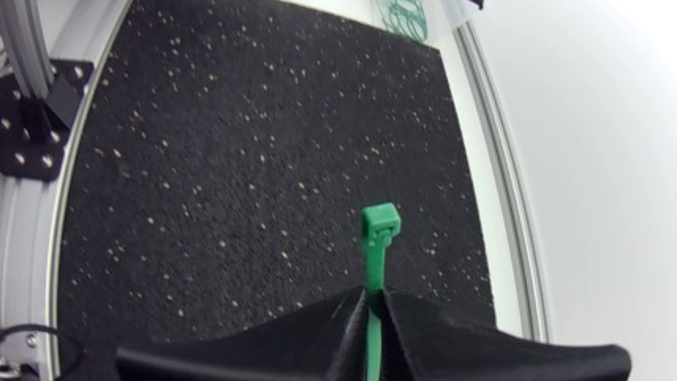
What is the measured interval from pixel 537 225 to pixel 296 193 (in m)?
0.442

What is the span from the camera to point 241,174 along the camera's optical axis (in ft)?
1.374

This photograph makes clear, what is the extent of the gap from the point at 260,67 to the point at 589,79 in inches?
21.59

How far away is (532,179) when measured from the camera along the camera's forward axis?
60.8cm

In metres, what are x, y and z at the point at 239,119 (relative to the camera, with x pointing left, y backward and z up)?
(0.128, -0.444, 0.091)

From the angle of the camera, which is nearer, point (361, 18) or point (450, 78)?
point (361, 18)

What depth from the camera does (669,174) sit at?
1.172 ft

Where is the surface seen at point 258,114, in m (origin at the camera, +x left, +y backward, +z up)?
(0.106, -0.458, 0.099)

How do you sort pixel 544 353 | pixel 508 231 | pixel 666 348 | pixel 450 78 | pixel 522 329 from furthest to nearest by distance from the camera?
pixel 450 78
pixel 508 231
pixel 522 329
pixel 666 348
pixel 544 353

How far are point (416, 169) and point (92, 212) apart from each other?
0.446 metres

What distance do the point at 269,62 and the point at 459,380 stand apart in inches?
20.48

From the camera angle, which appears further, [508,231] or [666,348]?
[508,231]

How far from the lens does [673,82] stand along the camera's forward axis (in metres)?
0.347

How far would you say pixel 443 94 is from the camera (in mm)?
644

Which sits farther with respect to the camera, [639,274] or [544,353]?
[639,274]

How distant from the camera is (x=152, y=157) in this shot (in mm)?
378

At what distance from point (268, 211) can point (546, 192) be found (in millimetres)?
487

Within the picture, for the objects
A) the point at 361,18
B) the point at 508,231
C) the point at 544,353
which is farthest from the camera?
the point at 361,18

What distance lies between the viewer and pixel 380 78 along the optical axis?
583 millimetres

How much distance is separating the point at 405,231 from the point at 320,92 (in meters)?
0.236

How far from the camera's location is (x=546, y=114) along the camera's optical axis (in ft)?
1.919

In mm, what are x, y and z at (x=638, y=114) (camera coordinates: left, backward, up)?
(-466, -411, 125)

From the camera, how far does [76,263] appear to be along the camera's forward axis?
0.299 m
